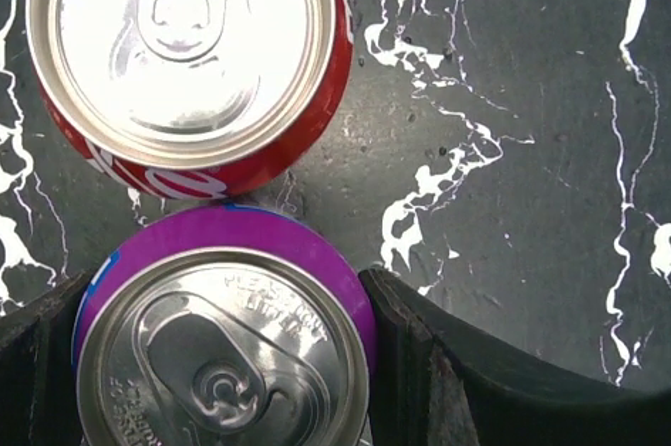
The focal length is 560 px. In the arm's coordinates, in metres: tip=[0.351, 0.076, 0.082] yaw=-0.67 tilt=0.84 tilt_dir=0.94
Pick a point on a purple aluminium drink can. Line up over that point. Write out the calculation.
Purple aluminium drink can: at (222, 389)
Going straight down, the gripper lands at: (235, 280)
Offset right in the picture ~ 0.000 m
Offset up in the picture ~ -0.011 m
Picture right, in the arm's axes = (cos(yaw), sin(yaw)) = (cos(-0.67), sin(-0.67)) = (0.784, -0.621)
Picture up, in the arm's axes = (-sin(yaw), cos(yaw)) = (0.621, 0.784)
Move = offset right * picture right + offset up * picture up = 0.000 * (0.784, -0.621) + (-0.011) * (0.621, 0.784) = (-0.007, -0.009) m
Target = tip + move = (0.351, 0.076) + (-0.007, -0.009) = (0.344, 0.067) m
Distance to move = sqrt((-0.007)**2 + (-0.009)**2) = 0.011 m
Lined up before the move (within 0.02 m)? 0.011 < 0.02, so yes
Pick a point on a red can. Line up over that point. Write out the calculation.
Red can: at (186, 26)
Going straight down, the gripper lands at: (235, 280)
Offset right in the picture ~ -0.005 m
Offset up in the picture ~ 0.052 m
Picture right, in the arm's axes = (cos(yaw), sin(yaw)) = (cos(-0.67), sin(-0.67)) = (0.784, -0.621)
Picture up, in the arm's axes = (-sin(yaw), cos(yaw)) = (0.621, 0.784)
Move = offset right * picture right + offset up * picture up = -0.005 * (0.784, -0.621) + 0.052 * (0.621, 0.784) = (0.028, 0.044) m
Target = tip + move = (0.351, 0.076) + (0.028, 0.044) = (0.379, 0.120) m
Distance to move = sqrt(0.028**2 + 0.044**2) = 0.052 m
Lined up before the move (within 0.02 m)? 0.052 >= 0.02, so no
